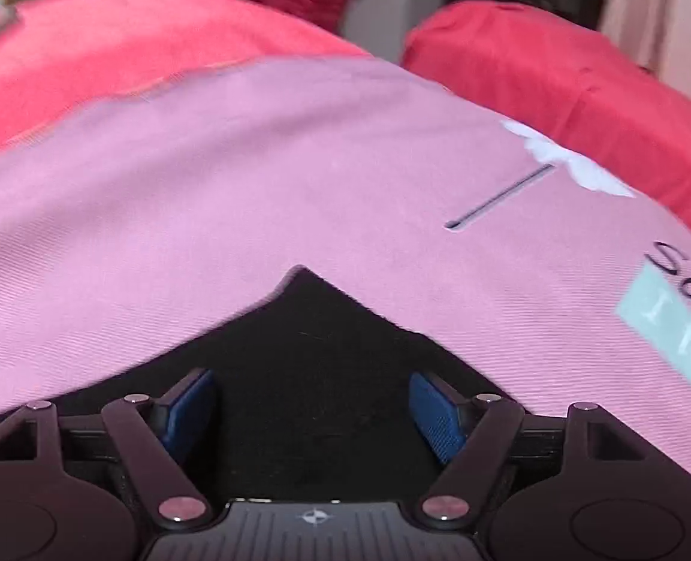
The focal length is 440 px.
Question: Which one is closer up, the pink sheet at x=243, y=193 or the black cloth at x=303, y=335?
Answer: the black cloth

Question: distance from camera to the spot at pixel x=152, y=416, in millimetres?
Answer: approx. 89 millimetres

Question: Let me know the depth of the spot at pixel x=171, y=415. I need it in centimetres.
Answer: approx. 9.2 centimetres

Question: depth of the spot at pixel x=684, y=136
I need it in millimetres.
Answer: approx. 564 millimetres

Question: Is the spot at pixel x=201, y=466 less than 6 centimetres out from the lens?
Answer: no

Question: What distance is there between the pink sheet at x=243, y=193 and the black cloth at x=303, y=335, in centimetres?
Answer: approx. 9.6 centimetres

